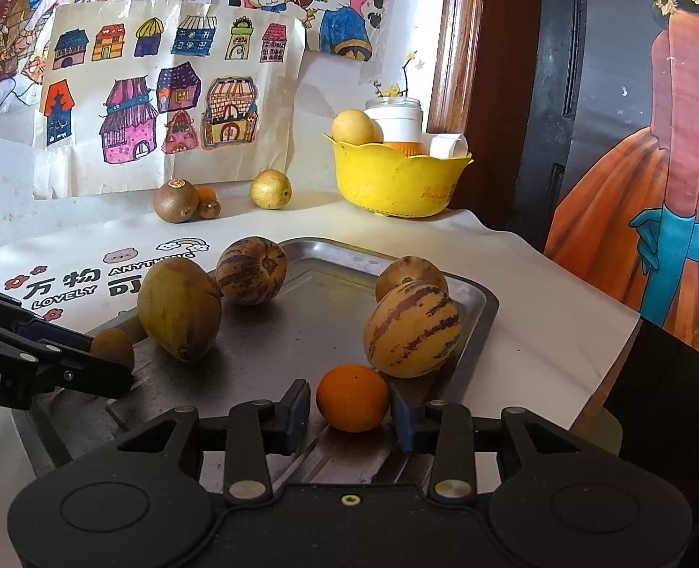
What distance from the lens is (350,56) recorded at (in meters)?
0.481

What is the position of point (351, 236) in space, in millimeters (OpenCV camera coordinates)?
(3, -54, 398)

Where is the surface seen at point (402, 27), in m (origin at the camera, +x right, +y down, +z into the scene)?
(0.092, -0.457, 0.496)

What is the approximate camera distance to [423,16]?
1.580 feet

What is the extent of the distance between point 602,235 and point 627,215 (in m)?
0.069

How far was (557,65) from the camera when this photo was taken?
504mm

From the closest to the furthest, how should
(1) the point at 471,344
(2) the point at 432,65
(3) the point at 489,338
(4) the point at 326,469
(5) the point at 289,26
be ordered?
(4) the point at 326,469 → (1) the point at 471,344 → (3) the point at 489,338 → (5) the point at 289,26 → (2) the point at 432,65

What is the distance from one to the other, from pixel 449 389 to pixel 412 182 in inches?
12.42

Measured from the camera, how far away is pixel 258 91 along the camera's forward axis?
0.426m

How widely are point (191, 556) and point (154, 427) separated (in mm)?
47

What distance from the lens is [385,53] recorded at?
0.507 m

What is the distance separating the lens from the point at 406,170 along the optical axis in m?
0.409

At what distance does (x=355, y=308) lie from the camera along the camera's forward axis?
0.847 feet

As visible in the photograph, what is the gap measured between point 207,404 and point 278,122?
0.428 meters

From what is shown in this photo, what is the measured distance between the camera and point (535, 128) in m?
0.591

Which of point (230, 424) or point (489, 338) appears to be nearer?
point (230, 424)

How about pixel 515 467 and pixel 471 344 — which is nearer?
pixel 515 467

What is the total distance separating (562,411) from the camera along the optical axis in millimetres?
168

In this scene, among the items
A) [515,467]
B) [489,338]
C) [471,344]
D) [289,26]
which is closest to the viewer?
[515,467]

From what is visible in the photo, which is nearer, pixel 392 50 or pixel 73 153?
pixel 73 153

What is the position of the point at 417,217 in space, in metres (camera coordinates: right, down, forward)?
(0.093, -0.092, 0.471)

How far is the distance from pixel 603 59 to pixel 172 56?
718 mm

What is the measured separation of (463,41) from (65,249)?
2.044ft
